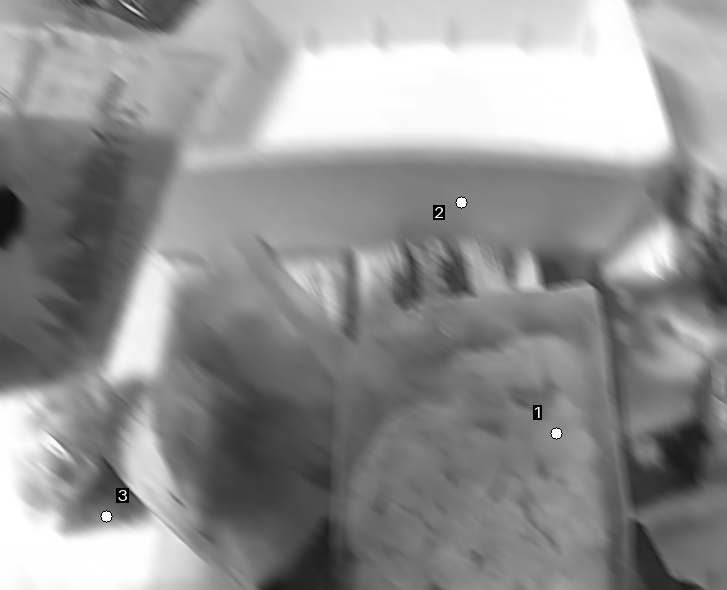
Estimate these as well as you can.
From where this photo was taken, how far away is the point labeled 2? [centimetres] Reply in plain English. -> That's 26.9 cm.
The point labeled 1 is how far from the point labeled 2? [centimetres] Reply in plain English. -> It's about 17.3 cm.
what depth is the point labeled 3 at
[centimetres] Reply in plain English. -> Around 27.1 cm.
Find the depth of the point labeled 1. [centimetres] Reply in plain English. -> Close to 11.4 cm.
